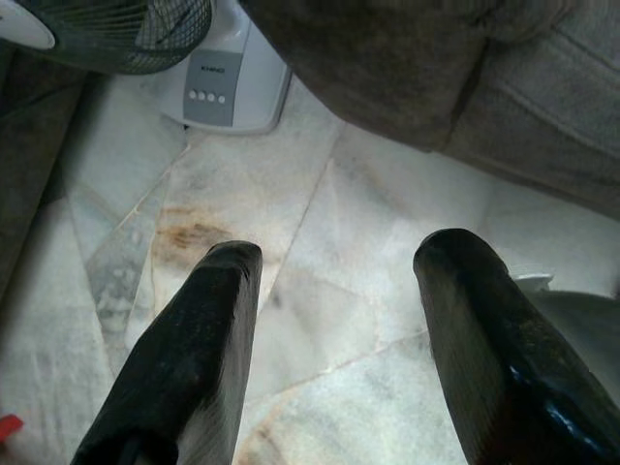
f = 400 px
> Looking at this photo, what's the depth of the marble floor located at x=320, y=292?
63.4cm
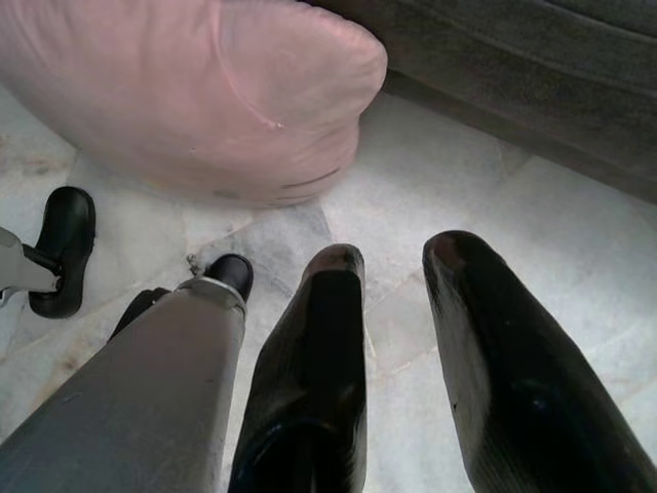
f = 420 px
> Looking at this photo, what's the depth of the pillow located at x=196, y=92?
34.2cm
